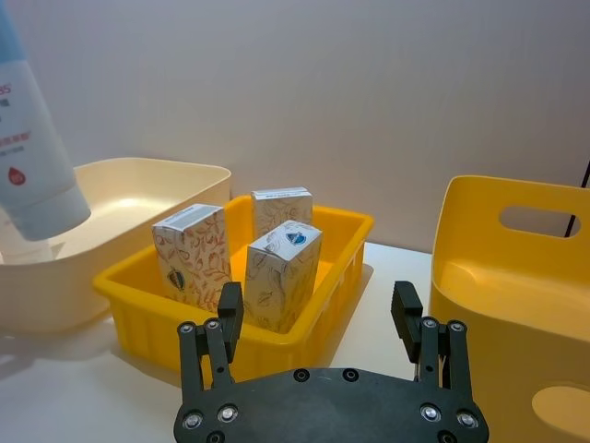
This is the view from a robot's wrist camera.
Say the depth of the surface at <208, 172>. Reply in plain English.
The depth is 58.4 cm.
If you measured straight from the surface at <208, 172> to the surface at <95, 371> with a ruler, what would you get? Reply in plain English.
roughly 35.6 cm
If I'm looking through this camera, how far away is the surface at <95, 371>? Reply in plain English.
29.1 cm from the camera.
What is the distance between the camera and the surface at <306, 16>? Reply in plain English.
About 44.9 cm from the camera.
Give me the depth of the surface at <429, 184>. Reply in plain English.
It's roughly 46.7 cm from the lens.
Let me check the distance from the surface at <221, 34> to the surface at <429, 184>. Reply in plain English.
Somewhere around 34.9 cm.
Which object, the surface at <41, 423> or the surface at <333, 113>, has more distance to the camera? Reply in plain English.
The more distant is the surface at <333, 113>.
